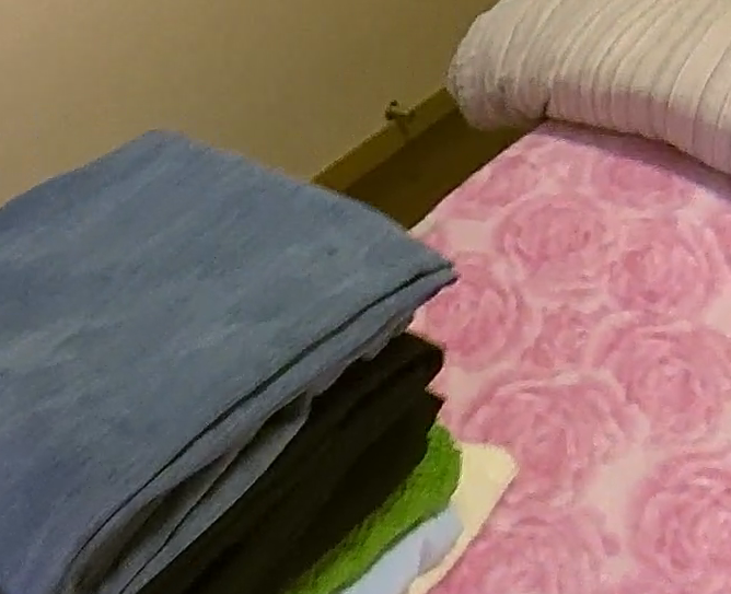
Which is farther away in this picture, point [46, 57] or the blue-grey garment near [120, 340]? Point [46, 57] is farther.
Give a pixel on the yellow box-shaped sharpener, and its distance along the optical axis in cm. This photo doesn't show any yellow box-shaped sharpener.
